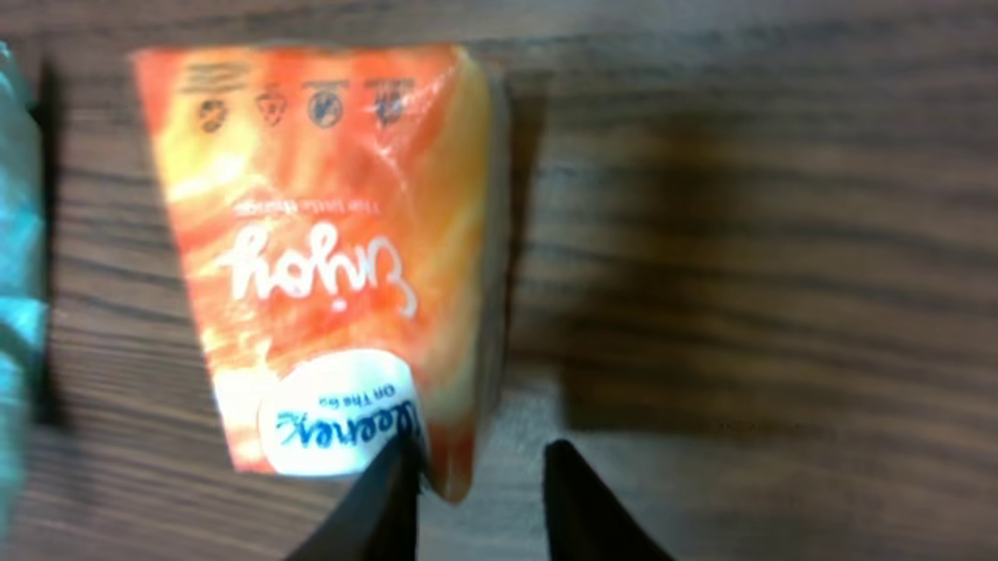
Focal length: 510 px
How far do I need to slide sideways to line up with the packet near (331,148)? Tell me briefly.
From here, 23 mm left.
